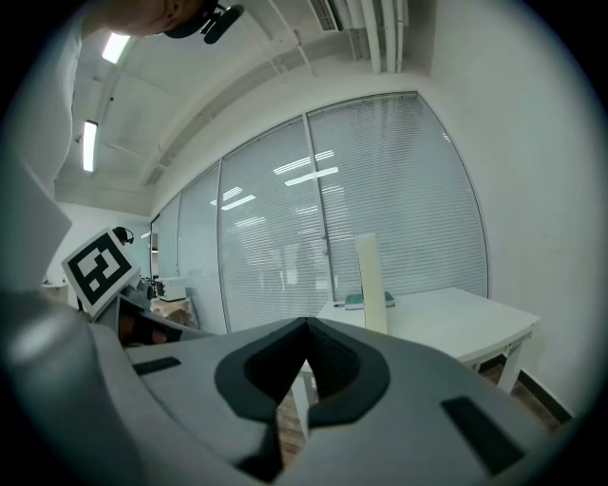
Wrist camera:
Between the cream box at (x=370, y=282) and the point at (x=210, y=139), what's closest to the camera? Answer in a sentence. It's the cream box at (x=370, y=282).
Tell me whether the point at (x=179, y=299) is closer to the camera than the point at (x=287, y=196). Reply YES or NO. NO
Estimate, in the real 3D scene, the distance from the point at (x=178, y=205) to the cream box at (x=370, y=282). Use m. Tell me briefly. Around 2.95 m, point to point.
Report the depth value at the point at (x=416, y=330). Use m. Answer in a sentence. That's 0.36 m.
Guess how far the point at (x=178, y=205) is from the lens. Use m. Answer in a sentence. The point at (x=178, y=205) sits about 1.95 m away.
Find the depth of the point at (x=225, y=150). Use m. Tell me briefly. Roughly 1.57 m.
